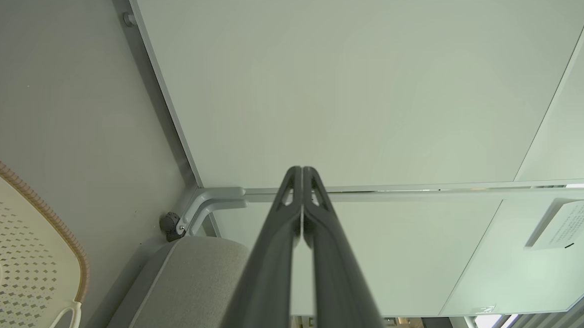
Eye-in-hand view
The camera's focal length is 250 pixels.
depth of point (x=203, y=39) (centimeters)	65.4
camera-to-point (x=132, y=323) distance (centimeters)	52.2
extra camera distance point (x=551, y=143) compared to point (x=91, y=61) (centimeters)	19.0
depth reading for point (x=548, y=88) (centimeters)	65.3
measured distance point (x=229, y=236) to point (x=551, y=143) (centimeters)	127.6
deeper object, point (x=144, y=240) vs point (x=229, y=236)	point (x=229, y=236)
